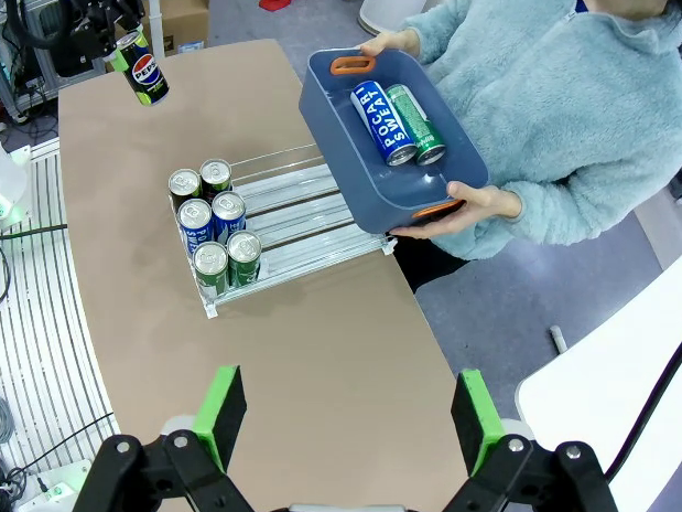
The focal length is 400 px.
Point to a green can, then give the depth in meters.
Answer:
(414, 123), 0.576 meters

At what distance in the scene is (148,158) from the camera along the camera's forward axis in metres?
0.74

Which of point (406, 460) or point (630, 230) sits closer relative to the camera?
point (406, 460)

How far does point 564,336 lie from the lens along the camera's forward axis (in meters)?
1.91

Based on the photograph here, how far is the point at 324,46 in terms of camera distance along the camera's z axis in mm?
2212

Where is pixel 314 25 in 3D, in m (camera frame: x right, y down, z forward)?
(-0.170, -1.491, 2.280)

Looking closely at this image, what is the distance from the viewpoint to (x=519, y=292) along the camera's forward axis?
1938 mm

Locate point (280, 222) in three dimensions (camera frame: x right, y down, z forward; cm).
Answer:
(-11.6, -6.5, 75.4)

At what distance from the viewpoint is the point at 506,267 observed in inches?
77.75

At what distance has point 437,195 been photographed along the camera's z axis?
23.95 inches

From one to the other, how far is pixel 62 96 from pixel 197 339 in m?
0.70

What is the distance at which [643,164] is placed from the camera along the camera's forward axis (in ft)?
1.42

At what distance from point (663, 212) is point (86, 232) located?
3933mm

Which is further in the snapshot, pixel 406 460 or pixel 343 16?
pixel 343 16

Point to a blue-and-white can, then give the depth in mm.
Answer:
[379, 120], 575 mm

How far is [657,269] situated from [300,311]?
300.9 cm

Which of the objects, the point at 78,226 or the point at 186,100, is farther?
the point at 186,100

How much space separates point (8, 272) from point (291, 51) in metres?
1.96

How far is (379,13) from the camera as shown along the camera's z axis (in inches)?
87.00
